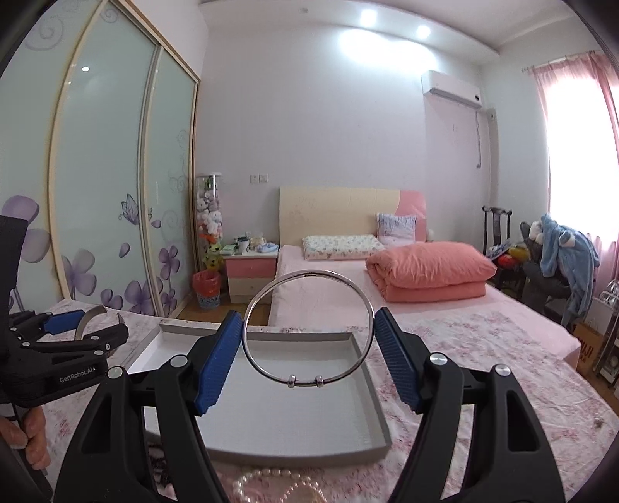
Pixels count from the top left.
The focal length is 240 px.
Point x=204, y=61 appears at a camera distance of 180 cm.
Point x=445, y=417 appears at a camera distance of 4 cm.
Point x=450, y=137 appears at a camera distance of 217 cm.
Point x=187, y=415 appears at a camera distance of 5 cm.
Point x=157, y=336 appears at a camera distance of 32 cm.
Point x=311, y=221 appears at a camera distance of 222 cm.
